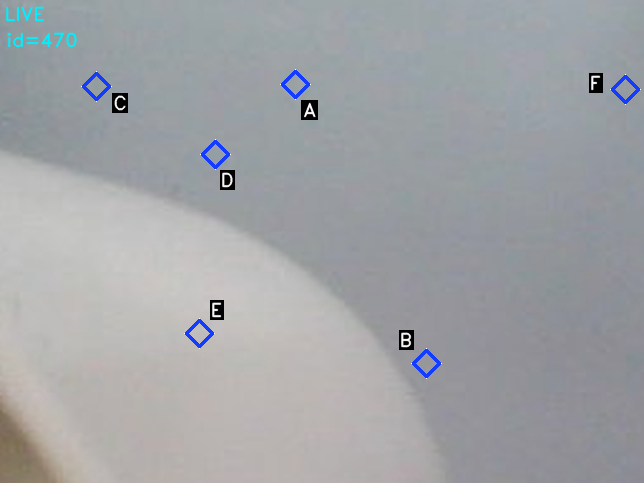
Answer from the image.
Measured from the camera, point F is 5.8 ft away.
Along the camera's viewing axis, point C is 6.1 ft out.
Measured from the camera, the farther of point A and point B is point A.
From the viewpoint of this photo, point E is 0.3 ft away.
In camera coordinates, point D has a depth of 5.7 ft.
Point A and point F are 1.5 ft apart.
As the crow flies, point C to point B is 2.4 ft.
